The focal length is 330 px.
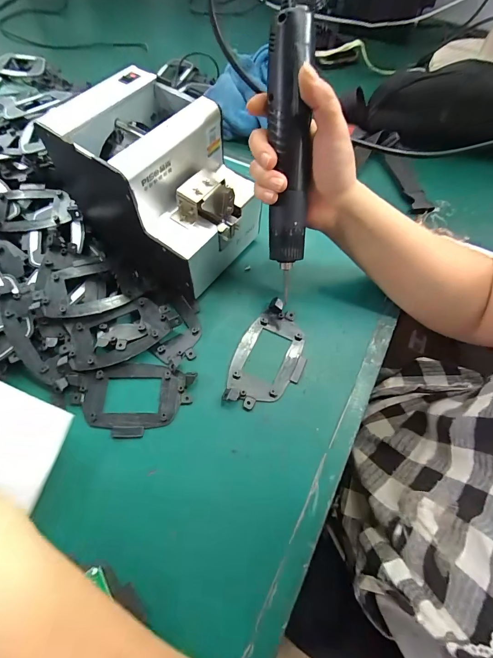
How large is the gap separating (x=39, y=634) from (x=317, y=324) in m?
0.312

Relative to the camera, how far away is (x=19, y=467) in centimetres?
27.0

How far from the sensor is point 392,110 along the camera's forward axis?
0.479 metres

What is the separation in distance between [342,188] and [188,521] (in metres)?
0.317

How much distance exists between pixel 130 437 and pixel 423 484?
0.919ft

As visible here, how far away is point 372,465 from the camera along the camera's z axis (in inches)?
15.25

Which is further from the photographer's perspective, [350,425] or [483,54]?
[483,54]

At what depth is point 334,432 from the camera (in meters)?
0.316

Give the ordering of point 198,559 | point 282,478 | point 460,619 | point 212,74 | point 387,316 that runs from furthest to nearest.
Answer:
point 212,74 > point 387,316 > point 282,478 > point 198,559 > point 460,619

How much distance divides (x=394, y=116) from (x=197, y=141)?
34.8 cm

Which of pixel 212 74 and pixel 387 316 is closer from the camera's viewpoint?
pixel 387 316

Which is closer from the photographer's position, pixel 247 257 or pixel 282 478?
pixel 282 478

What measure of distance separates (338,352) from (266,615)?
0.743 ft

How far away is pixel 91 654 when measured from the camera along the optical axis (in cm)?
15.4

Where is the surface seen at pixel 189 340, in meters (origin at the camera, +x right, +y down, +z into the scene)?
(-0.062, 0.012, 0.347)

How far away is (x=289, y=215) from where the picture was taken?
0.293m

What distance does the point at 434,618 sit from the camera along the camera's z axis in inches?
8.80

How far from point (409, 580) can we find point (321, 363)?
183 millimetres

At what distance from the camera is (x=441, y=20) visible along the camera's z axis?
597mm

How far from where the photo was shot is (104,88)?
1.018 feet

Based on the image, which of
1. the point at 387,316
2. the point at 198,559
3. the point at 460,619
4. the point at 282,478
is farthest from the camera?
the point at 387,316

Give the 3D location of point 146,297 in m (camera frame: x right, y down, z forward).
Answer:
(-0.112, -0.035, 0.356)

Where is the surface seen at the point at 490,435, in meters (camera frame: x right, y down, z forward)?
(0.193, 0.083, 0.272)
